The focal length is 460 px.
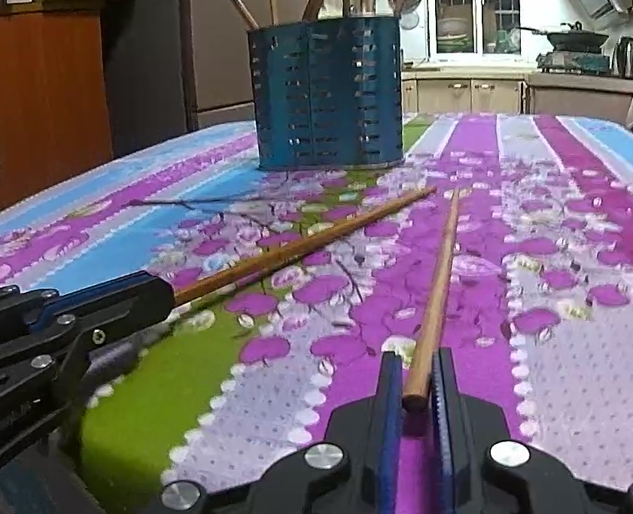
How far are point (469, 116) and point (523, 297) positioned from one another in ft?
2.04

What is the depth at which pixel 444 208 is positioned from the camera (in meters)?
0.29

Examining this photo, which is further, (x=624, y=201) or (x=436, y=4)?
(x=436, y=4)

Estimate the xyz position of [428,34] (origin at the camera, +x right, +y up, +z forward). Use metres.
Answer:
(0.832, 1.796, 3.340)

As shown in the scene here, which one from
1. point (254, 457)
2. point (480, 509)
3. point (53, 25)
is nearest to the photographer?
point (480, 509)

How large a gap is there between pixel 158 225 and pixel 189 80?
850 mm

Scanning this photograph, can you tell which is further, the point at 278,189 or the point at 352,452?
the point at 278,189

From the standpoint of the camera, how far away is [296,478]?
0.07 m

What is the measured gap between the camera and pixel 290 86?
1.333 feet

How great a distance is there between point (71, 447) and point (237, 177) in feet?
1.11

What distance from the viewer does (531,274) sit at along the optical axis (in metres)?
0.20

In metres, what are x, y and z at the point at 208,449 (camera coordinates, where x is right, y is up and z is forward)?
(-0.033, -0.055, 0.124)

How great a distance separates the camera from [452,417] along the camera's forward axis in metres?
0.09

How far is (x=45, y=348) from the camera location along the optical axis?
126 millimetres

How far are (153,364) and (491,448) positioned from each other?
0.13 m

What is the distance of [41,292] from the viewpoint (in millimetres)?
170

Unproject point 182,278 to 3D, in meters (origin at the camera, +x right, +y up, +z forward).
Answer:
(-0.072, -0.011, 0.238)

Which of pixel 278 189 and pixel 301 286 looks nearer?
pixel 301 286

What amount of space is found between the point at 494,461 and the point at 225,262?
0.653 ft

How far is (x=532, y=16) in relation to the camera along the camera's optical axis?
2.97 m

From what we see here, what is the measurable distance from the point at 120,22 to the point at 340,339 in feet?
4.25

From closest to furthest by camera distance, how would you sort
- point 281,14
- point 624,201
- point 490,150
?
point 624,201, point 490,150, point 281,14

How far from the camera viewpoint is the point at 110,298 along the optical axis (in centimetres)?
16.3
